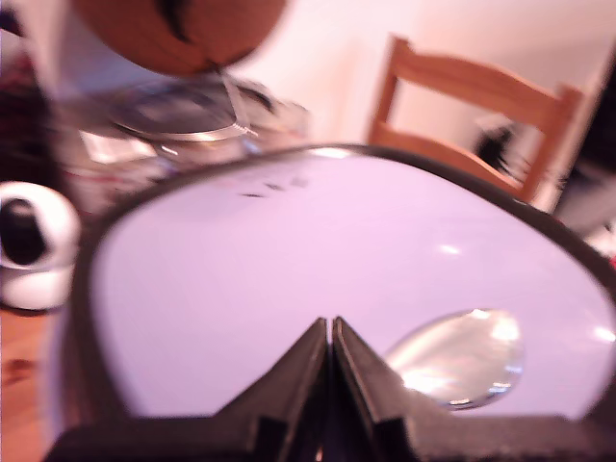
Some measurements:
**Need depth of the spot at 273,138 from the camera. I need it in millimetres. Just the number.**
575

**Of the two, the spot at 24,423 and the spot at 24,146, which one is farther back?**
spot at 24,146

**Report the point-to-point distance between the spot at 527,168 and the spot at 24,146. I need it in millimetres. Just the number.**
706

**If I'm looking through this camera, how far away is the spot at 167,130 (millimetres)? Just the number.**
493

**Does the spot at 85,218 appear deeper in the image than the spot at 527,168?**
No

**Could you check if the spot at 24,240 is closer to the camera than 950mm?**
Yes

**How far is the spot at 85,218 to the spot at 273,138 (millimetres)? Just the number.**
245

